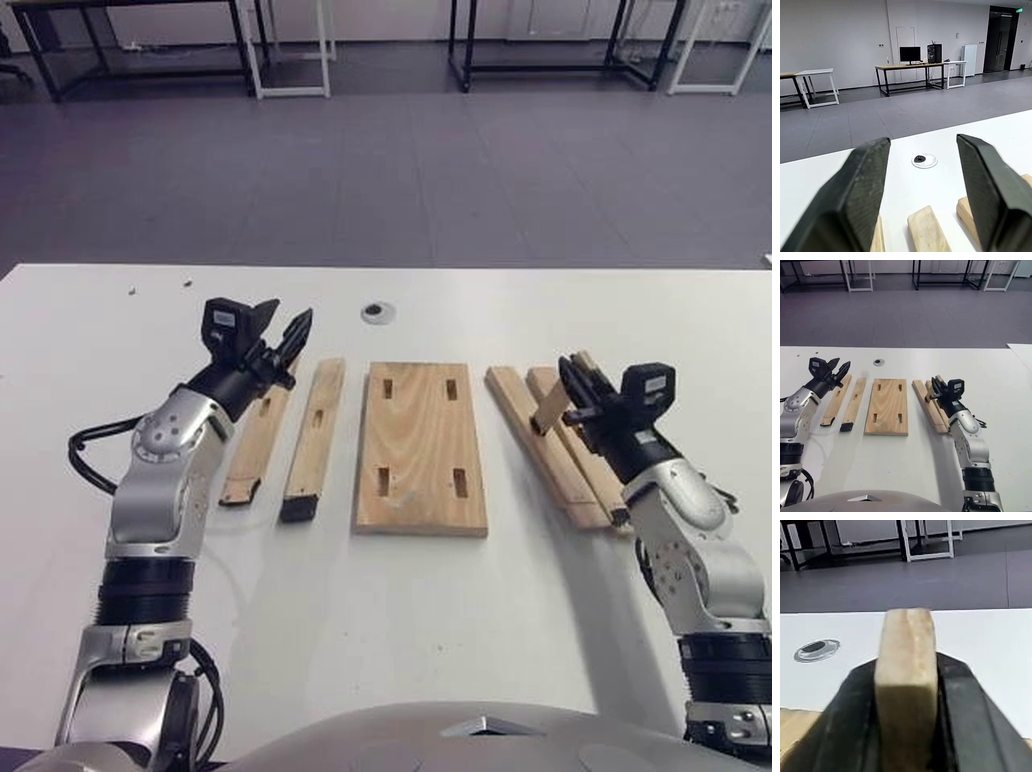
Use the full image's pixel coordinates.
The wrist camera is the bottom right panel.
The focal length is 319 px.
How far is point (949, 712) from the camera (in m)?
0.06
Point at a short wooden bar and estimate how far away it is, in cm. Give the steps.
Location: (906, 677)
Opposite edges: (880, 732), (934, 732)
Span in pixels = 934 - 880 = 54 px
Physical span ~ 1.1 cm
Distance from the camera = focal length * physical span / span in pixels = 319 * 1.1 / 54 = 6.5 cm
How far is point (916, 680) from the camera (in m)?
0.06
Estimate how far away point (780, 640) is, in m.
0.38
